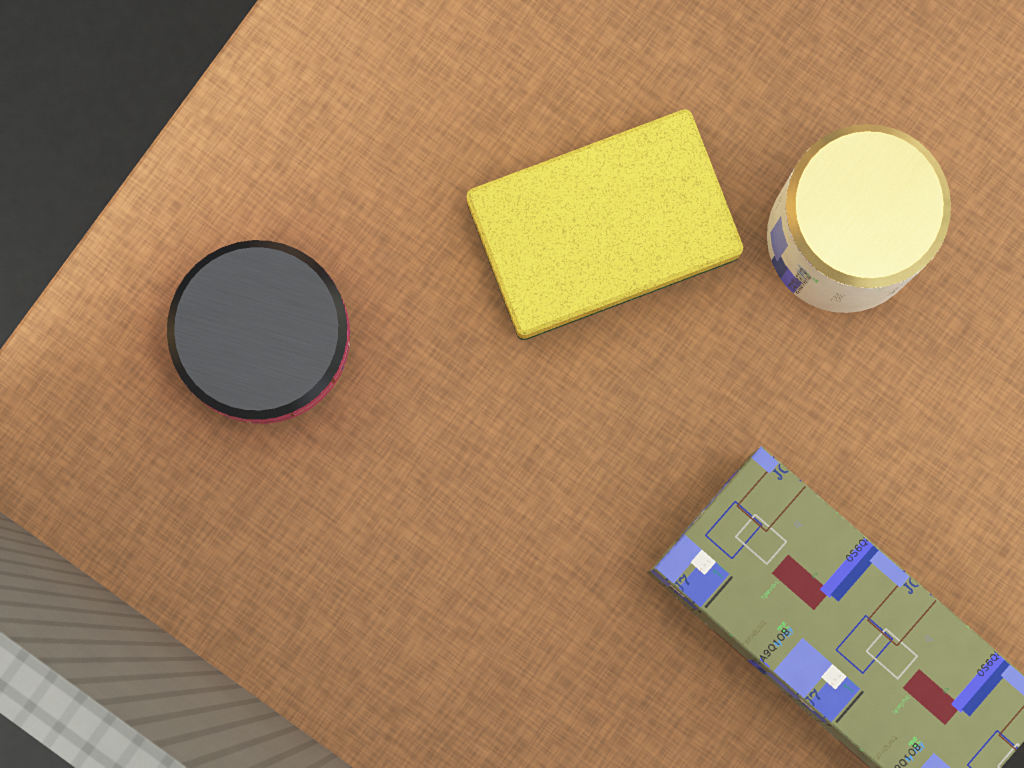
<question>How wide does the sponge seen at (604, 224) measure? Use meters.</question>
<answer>0.08m</answer>
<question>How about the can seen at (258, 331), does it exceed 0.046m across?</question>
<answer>yep</answer>
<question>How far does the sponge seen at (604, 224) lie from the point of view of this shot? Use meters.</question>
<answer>1.47m</answer>
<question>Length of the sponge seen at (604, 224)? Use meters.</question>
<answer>0.11m</answer>
